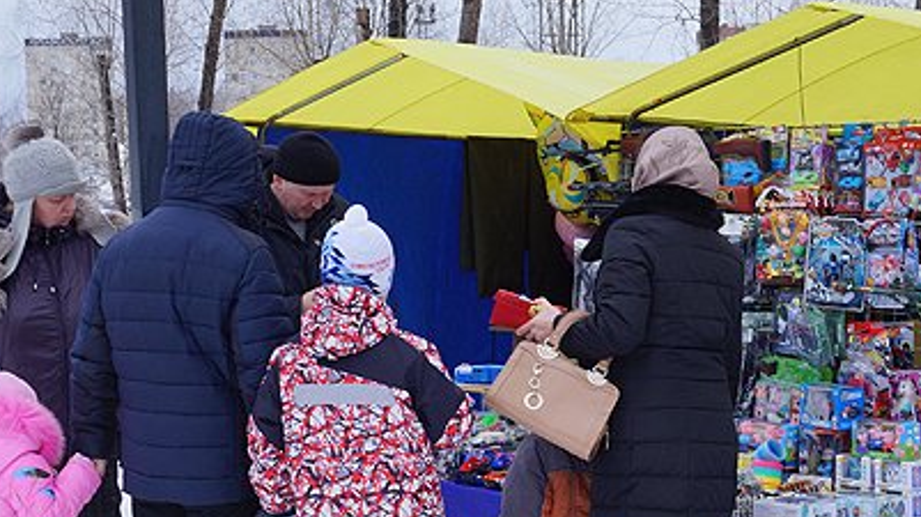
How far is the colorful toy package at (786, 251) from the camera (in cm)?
580.9
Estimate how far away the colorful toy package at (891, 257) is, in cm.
558.6
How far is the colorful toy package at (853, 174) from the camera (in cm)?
578.1
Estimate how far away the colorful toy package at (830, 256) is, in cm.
566.8
